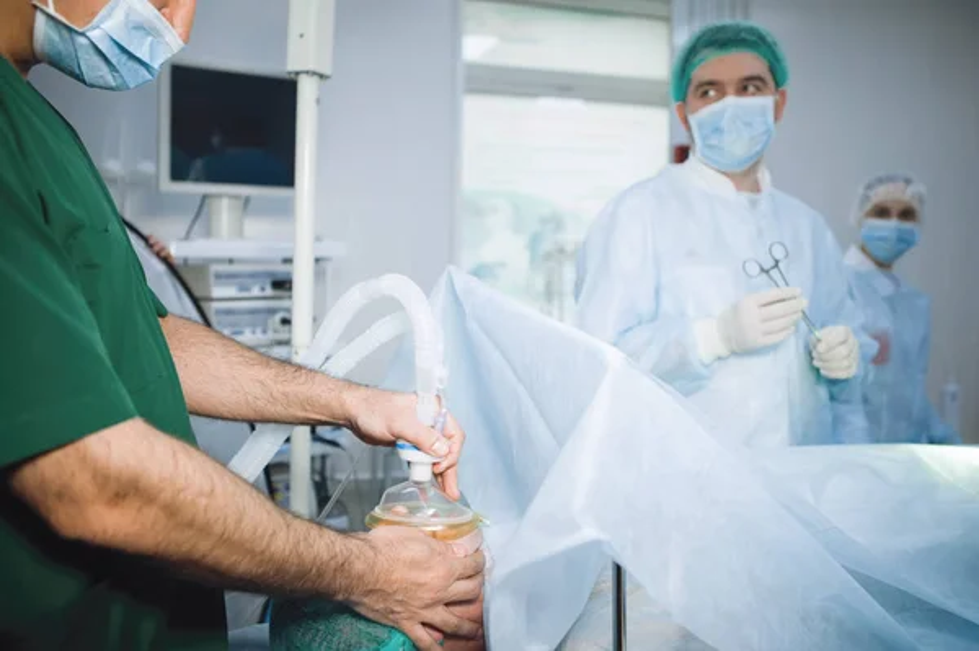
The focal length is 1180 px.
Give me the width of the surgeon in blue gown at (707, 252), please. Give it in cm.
About 42.5 centimetres.
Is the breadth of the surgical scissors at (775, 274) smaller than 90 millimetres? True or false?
True.
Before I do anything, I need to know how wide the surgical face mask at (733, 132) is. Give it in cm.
About 14.6 centimetres.
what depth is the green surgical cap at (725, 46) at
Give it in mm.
About 1936 millimetres.
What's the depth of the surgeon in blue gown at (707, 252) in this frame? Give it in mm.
About 1891 millimetres.
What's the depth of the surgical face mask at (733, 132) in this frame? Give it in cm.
About 193.9 centimetres.
